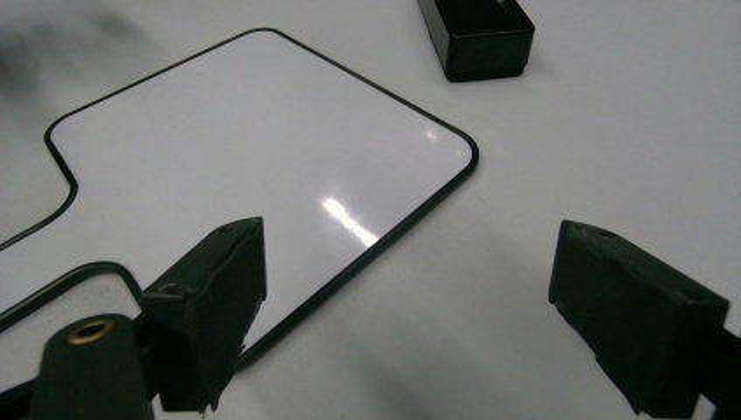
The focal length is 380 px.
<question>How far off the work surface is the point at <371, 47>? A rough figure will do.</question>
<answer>0 millimetres</answer>
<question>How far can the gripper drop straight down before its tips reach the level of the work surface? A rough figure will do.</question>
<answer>42 millimetres</answer>
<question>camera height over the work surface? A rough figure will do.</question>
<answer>134 millimetres</answer>
